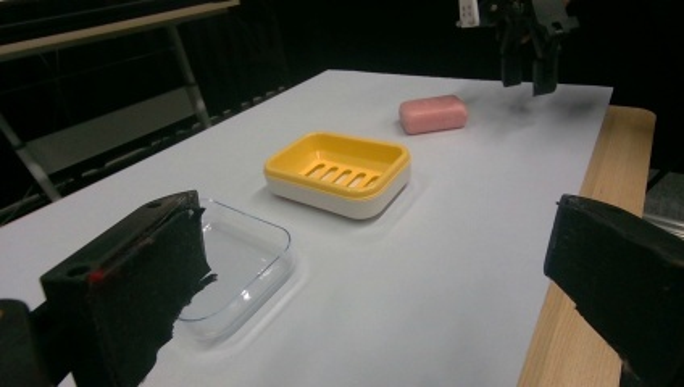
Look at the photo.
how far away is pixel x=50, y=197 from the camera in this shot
approx. 57.0 inches
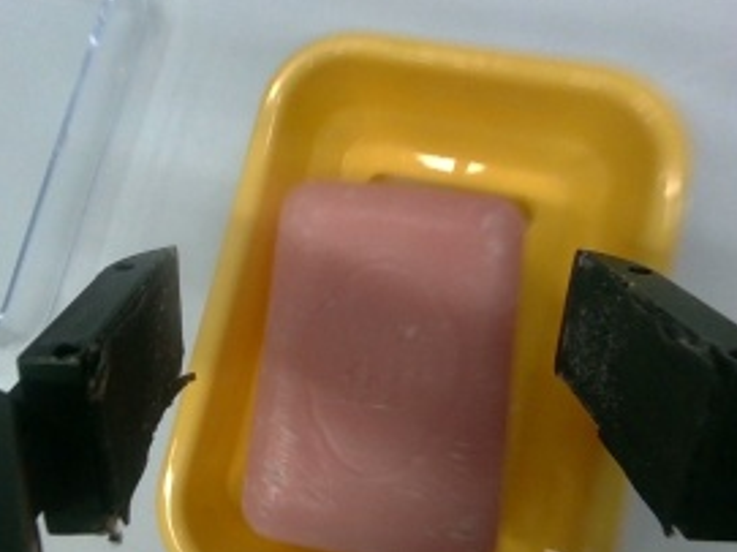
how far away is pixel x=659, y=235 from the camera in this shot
approx. 4.8 inches
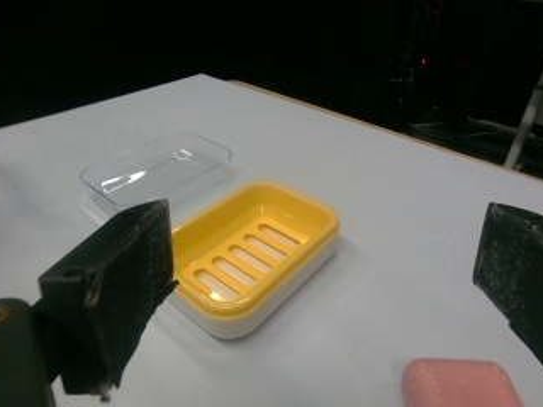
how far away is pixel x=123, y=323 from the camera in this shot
approx. 2.7 inches
